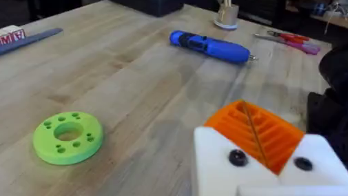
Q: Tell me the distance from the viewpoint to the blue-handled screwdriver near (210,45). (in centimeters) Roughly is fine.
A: About 61 cm.
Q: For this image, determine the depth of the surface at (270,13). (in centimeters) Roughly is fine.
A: About 150 cm.
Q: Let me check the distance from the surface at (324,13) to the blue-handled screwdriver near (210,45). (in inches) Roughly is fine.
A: About 52 in.
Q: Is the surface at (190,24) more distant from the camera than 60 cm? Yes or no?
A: Yes.
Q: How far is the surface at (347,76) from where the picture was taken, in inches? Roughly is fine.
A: About 14 in.
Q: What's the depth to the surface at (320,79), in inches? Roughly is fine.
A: About 24 in.
